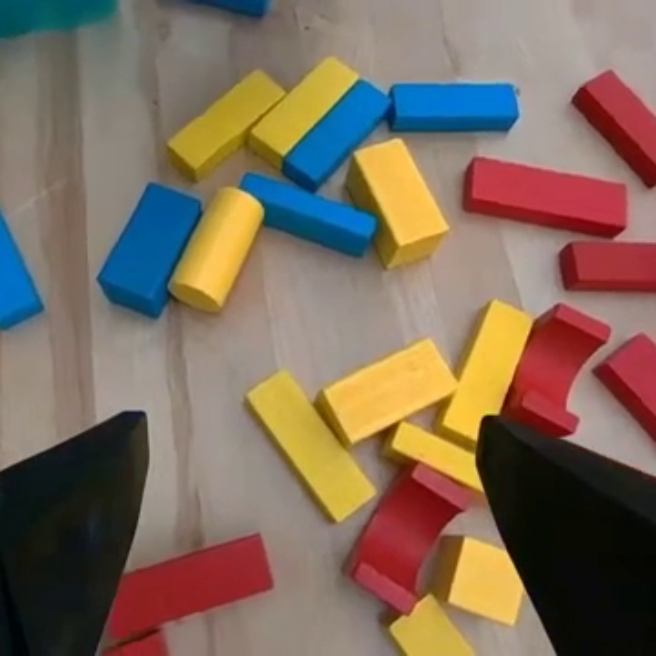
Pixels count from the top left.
To align with the gripper, the on-edge blue block at x=325, y=221 must be shifted in the image frame to the left.
In image terms, the vertical direction the blue rectangular block at x=463, y=106 must move to reach the on-edge blue block at x=325, y=221 is down.
If the robot picked up the on-edge blue block at x=325, y=221, it would carry it to the yellow cylinder by moving it to the left in the frame.
In order to be centred horizontally, the blue rectangular block at x=463, y=106 would have to be shifted to the left.
Vertical direction in the photo, the yellow cylinder to the blue rectangular block at x=463, y=106: up.
